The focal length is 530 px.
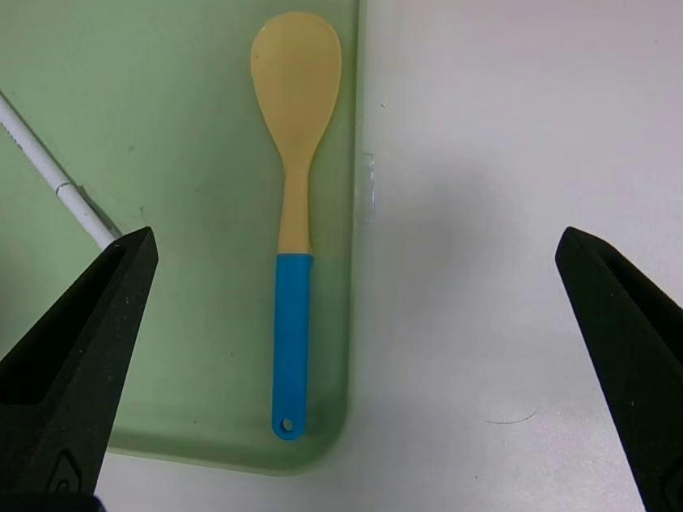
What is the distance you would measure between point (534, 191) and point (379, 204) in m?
0.06

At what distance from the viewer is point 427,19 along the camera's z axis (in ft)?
0.78

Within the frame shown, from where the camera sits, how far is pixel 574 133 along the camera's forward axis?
0.729 ft

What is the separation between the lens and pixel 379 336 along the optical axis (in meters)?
0.23

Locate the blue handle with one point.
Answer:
(292, 340)

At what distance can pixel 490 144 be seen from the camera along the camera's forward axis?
227 millimetres

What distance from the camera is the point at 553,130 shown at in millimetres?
224

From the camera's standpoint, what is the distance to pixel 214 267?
243 mm

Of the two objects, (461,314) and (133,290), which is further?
(461,314)

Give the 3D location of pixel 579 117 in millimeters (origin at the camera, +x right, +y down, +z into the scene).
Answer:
(97, -56, 223)

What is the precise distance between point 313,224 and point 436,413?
0.319ft

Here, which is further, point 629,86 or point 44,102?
point 44,102

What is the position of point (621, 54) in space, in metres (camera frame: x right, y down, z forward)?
(0.113, -0.082, 0.222)

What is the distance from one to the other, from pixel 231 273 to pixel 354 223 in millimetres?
61

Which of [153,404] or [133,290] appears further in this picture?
[153,404]

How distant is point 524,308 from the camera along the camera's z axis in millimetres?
221

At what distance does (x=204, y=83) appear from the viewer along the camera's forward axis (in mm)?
249

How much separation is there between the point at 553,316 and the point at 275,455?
0.13 metres
